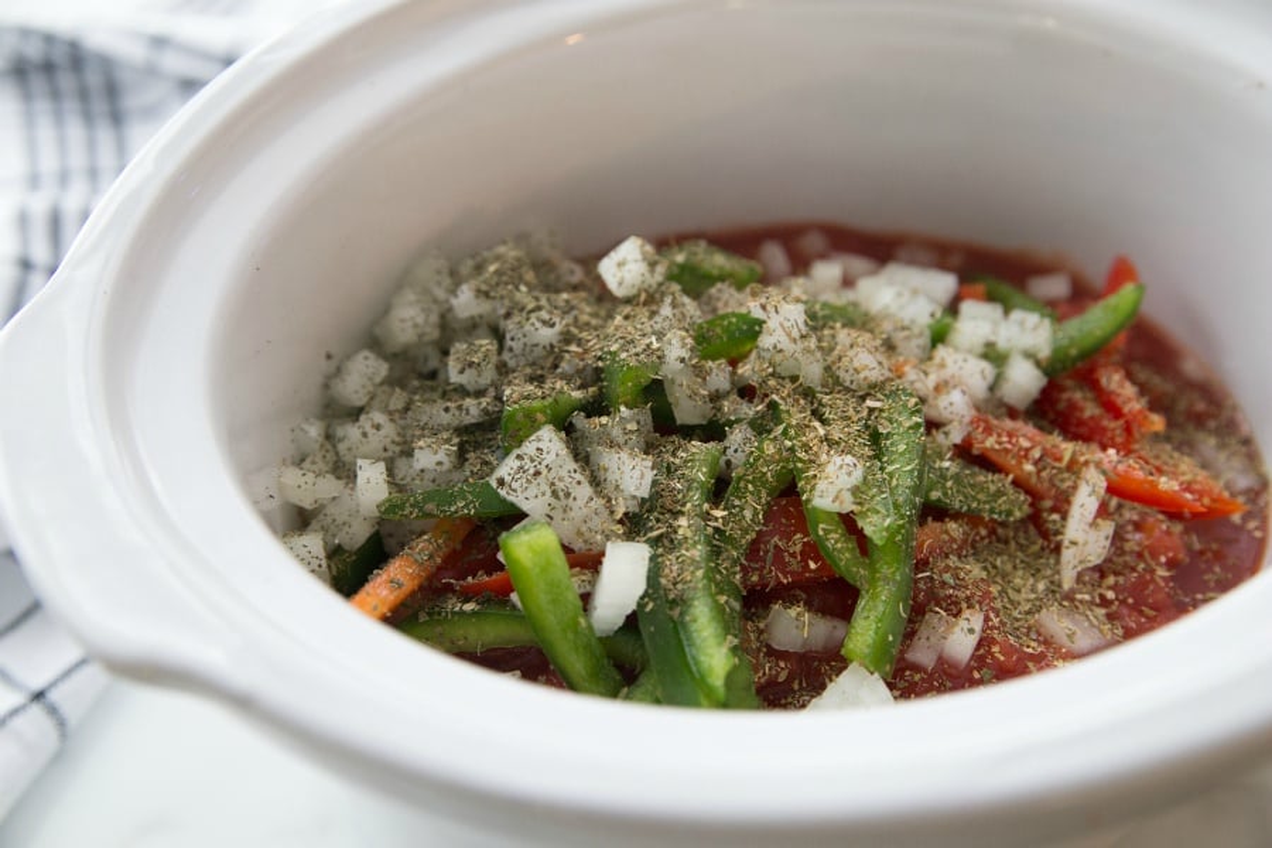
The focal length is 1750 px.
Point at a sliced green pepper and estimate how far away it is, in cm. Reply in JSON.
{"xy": [893, 539], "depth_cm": 31.0}
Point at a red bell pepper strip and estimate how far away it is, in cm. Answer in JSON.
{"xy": [1115, 467], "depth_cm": 34.8}
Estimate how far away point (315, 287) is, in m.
0.351
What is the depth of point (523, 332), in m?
0.350
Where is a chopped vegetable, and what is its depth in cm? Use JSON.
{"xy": [557, 609], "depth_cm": 30.0}
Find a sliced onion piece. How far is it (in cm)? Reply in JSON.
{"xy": [1084, 529], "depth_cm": 33.9}
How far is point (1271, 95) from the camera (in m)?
0.366
